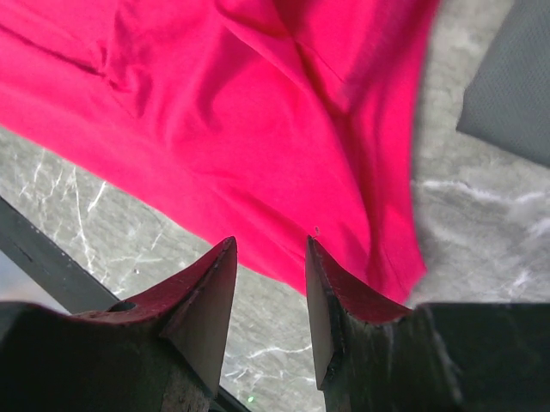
Question: What's the difference between how far the spot at (x=33, y=172) is and how far the spot at (x=314, y=25) is from the camera? (Unit: cm)
Answer: 22.1

Question: Find the difference in distance from the camera, the spot at (x=500, y=273) versus the spot at (x=177, y=393). (Unit: cm)
Answer: 10.3

Question: What's the straight distance from the spot at (x=314, y=25) over to the spot at (x=500, y=273)? (Unit: cm)
Answer: 15.9

Question: The spot at (x=421, y=125) and the spot at (x=33, y=172): distance? (Unit: cm)
Answer: 41.7

Question: Am I right that the spot at (x=85, y=161) is closer to the camera than the spot at (x=36, y=209), or not?
Answer: yes

Question: From where this photo was taken, how far away is the spot at (x=421, y=125)? (Unit: cm)
Answer: 16.7

